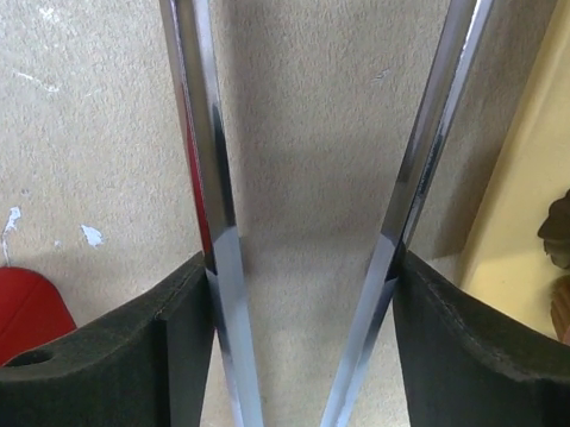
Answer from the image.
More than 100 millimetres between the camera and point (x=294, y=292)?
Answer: yes
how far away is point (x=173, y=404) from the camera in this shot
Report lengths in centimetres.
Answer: 9.7 centimetres from the camera.
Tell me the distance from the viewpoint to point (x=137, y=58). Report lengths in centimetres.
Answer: 12.5 centimetres from the camera.
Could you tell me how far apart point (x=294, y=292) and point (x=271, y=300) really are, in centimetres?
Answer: That's roughly 0.8 centimetres.
